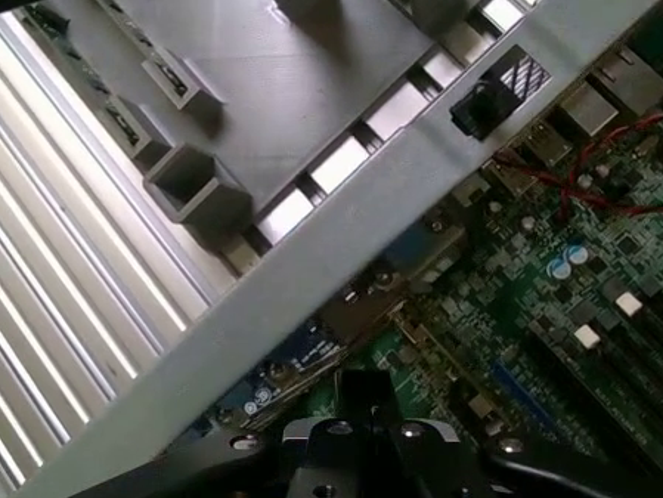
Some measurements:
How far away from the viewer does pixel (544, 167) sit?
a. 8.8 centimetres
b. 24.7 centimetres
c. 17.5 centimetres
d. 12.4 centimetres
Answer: b. 24.7 centimetres
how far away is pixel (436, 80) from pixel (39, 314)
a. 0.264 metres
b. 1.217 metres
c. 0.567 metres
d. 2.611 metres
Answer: a. 0.264 metres
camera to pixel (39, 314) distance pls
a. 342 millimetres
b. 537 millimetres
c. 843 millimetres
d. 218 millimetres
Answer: a. 342 millimetres
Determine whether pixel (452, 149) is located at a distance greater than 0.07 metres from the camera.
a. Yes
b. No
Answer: a. Yes
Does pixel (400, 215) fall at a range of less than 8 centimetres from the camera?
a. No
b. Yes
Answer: a. No
